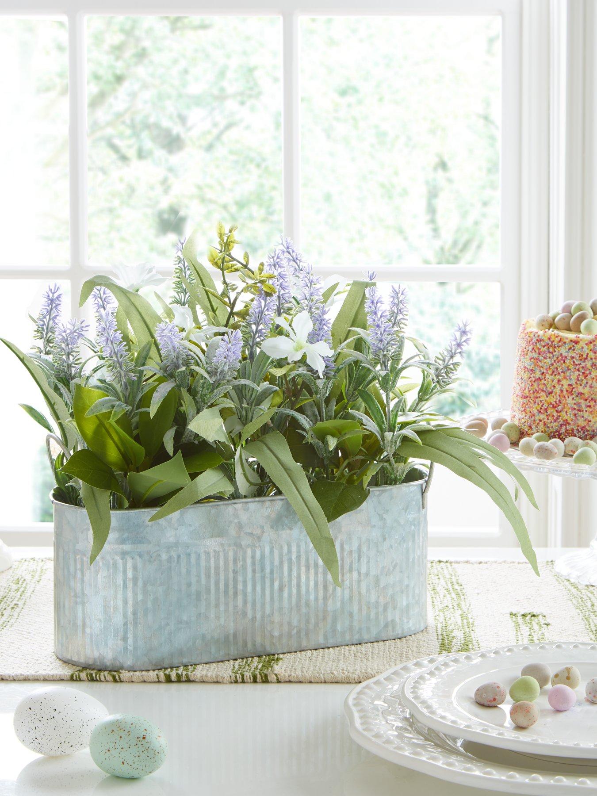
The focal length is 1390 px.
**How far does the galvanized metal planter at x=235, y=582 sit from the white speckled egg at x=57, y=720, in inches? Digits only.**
7.8

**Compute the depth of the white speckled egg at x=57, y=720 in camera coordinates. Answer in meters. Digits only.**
0.891

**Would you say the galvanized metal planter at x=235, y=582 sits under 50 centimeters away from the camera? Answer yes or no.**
No

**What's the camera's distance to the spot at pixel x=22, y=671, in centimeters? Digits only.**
103.7

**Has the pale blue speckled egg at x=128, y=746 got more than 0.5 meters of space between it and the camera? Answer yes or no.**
Yes

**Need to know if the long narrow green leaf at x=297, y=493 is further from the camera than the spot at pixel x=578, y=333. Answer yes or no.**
No

